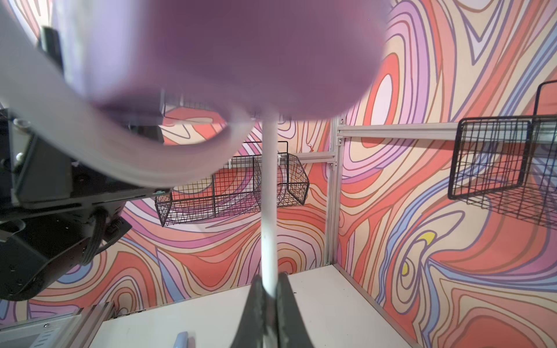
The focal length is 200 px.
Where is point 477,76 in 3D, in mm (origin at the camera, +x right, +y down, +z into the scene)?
(378, -164, 352)

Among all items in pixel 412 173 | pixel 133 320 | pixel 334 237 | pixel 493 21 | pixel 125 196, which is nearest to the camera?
pixel 125 196

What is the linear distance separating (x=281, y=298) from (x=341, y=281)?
2.178ft

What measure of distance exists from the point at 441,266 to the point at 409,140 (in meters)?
0.270

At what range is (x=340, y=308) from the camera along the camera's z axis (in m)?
0.534

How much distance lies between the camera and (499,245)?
13.38 inches

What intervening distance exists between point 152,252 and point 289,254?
44.6 cm

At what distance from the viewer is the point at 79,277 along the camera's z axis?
528 millimetres

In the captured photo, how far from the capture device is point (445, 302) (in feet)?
1.350

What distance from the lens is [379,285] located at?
564 millimetres

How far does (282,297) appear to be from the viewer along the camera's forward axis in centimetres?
7.6

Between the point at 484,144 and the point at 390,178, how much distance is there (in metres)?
0.194

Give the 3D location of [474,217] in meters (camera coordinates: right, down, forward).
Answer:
(0.389, 0.078, 0.369)

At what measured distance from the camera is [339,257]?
0.731 m

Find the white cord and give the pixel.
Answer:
[269,196]

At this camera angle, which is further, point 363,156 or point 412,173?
point 363,156

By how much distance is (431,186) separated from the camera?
0.435m

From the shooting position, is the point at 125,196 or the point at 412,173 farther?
the point at 412,173
